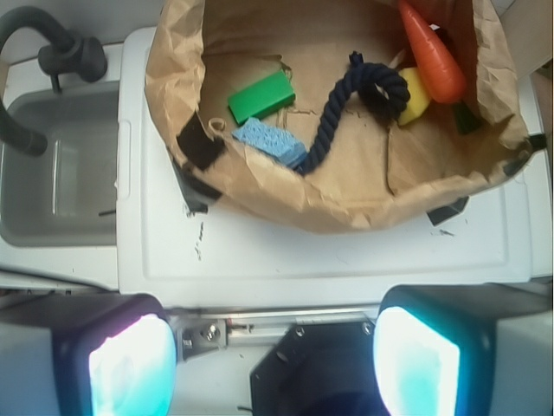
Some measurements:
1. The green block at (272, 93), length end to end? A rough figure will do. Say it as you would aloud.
Sixty millimetres
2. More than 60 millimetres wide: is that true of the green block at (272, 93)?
Nope
